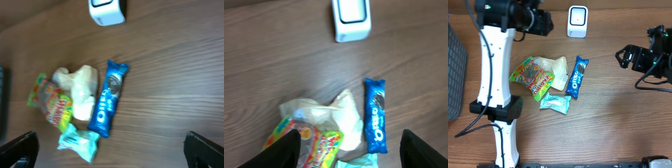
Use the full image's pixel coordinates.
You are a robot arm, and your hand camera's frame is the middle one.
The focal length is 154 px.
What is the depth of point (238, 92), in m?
0.370
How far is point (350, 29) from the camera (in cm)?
37.7
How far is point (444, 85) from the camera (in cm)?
48.1
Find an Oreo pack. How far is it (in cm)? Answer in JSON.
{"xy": [376, 115], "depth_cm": 39.4}
